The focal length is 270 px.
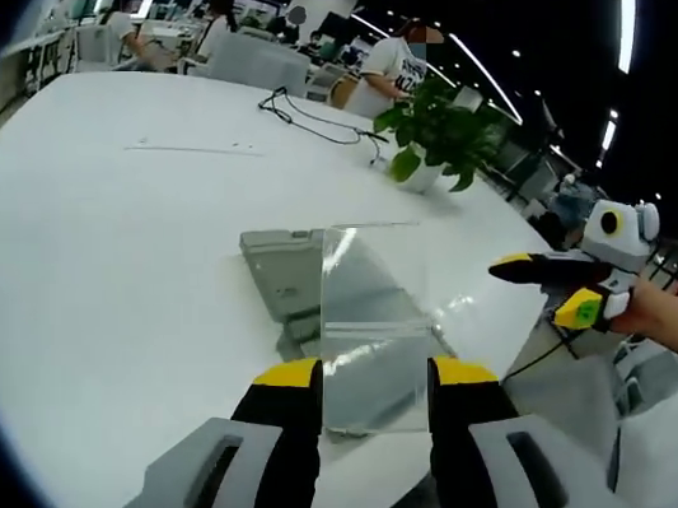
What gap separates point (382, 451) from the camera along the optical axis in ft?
0.656

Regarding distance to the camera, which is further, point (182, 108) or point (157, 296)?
point (182, 108)

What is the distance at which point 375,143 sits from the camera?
36.96 inches

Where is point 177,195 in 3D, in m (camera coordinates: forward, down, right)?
(0.321, -0.078, -0.229)

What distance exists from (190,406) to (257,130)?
1.940 ft

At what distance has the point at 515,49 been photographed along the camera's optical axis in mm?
2531

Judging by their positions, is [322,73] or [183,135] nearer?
[183,135]

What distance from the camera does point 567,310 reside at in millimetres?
125

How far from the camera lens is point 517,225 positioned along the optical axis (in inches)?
45.74

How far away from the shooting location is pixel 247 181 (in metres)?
0.416

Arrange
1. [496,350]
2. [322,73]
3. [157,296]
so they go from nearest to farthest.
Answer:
1. [157,296]
2. [496,350]
3. [322,73]

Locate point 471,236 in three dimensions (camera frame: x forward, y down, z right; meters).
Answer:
(0.699, -0.049, 0.376)

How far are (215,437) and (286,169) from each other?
0.501 meters

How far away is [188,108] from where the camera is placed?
0.518 metres

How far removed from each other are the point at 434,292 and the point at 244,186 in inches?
13.95

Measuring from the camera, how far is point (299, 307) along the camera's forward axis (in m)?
0.253

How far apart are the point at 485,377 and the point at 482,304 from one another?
1.466ft

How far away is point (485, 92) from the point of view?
392.6cm

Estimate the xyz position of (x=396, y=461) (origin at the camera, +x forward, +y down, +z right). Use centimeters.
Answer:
(19.5, 19.8, 4.6)

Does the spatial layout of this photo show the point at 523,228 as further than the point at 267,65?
Yes

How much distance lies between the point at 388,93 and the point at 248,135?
1073 mm

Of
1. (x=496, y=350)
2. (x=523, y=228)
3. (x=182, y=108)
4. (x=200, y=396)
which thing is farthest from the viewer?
(x=523, y=228)

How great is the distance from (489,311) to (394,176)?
0.410 meters
